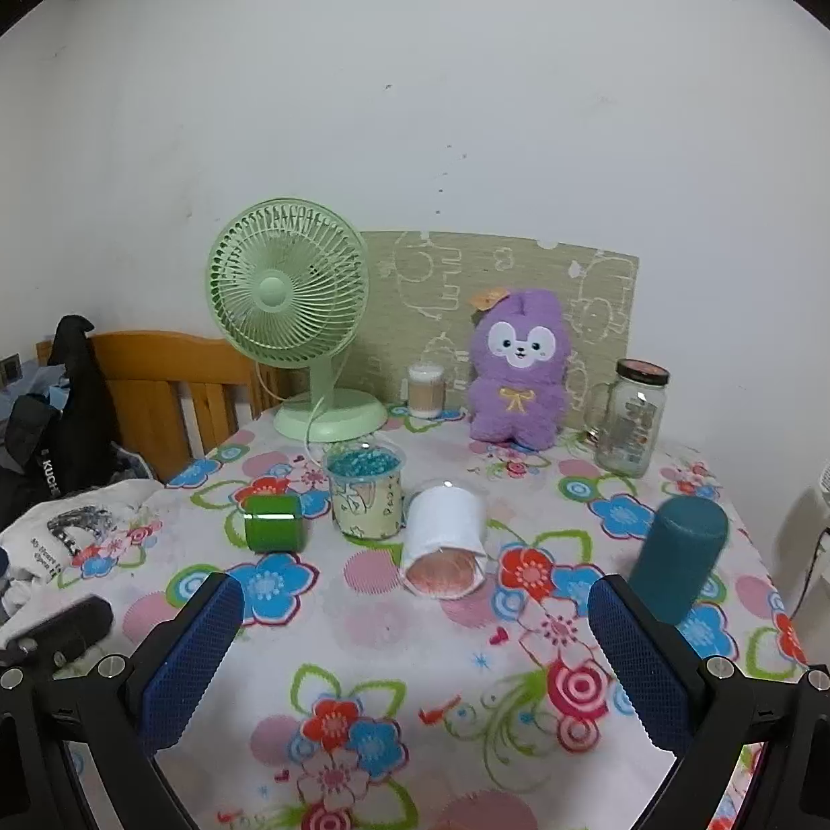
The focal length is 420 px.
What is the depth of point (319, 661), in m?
0.262
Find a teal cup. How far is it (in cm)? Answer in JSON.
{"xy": [678, 559], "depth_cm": 23.6}
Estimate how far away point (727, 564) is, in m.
0.337
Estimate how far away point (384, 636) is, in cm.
28.5
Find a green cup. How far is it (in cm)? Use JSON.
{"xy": [274, 524], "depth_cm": 34.3}
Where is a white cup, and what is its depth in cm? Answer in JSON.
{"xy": [443, 542], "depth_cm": 29.9}
